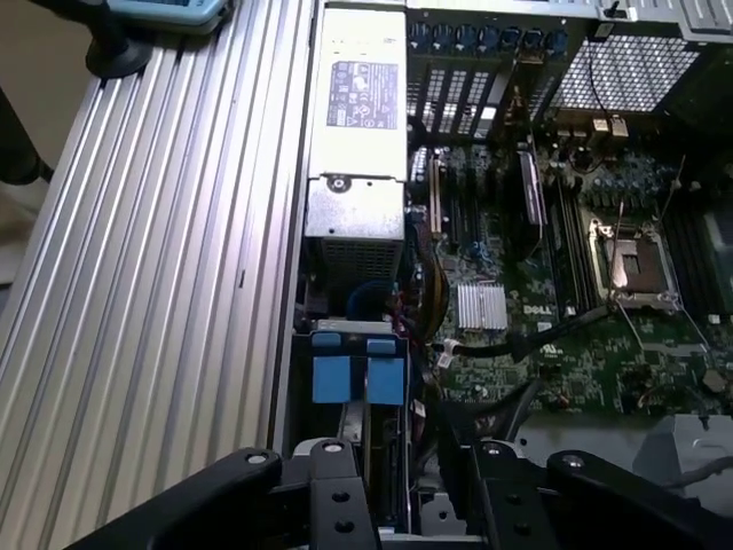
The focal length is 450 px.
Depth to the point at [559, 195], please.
46 cm
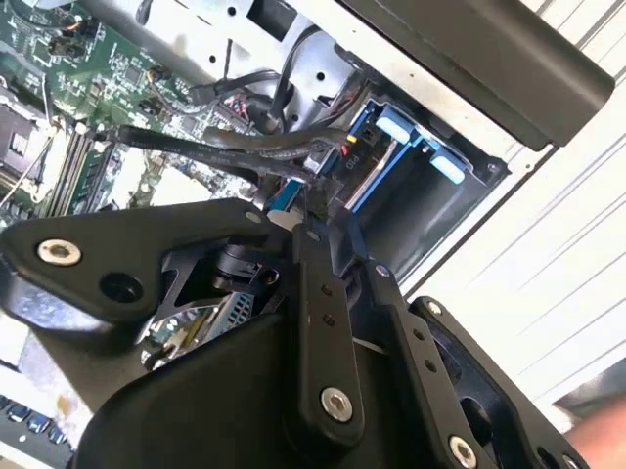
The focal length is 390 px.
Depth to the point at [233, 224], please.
10 cm
